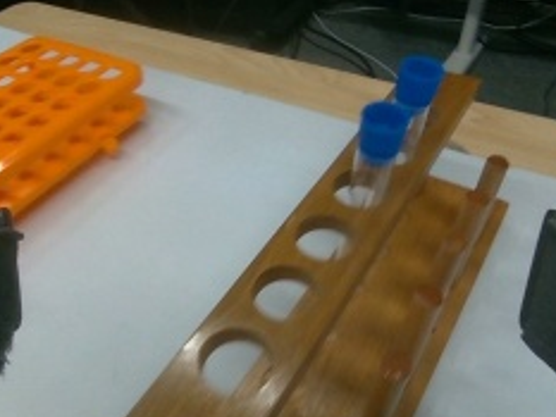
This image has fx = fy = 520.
Operator: Is the blue cap near (423, 72) small enough across to fit between gripper fingers set to 4 cm? Yes or no?
Robot: Yes
Operator: Is the blue-capped tube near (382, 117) too wide to fit in a gripper that opens to 3 cm? Yes or no?
Robot: No
Operator: the move from the blue-capped tube near (382, 117) to the blue cap near (423, 72) in camera left/right, up/down, forward/back? In cm, please. Count right and down and forward as positive.
Robot: (+2.0, -1.9, +1.5)
